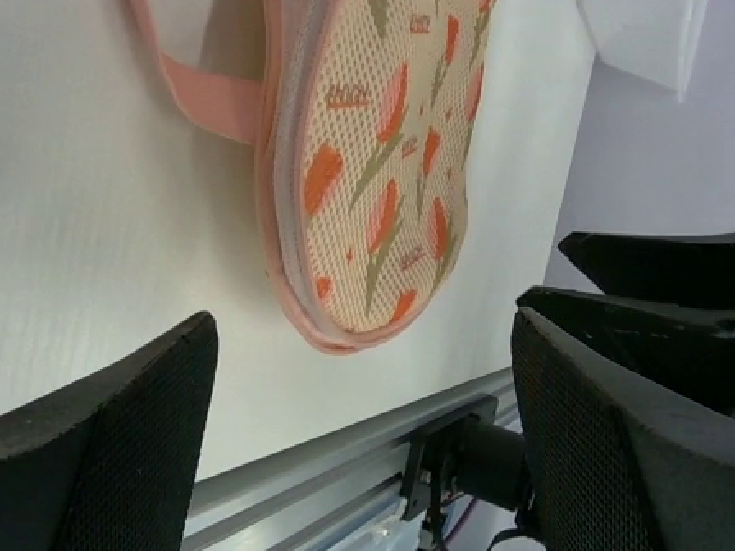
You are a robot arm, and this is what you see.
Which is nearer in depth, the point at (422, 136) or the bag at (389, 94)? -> The bag at (389, 94) is closest.
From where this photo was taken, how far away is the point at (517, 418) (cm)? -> About 75.6 cm from the camera.
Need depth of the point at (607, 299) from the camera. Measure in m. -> 0.256 m, roughly.
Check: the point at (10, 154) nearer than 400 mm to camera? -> yep
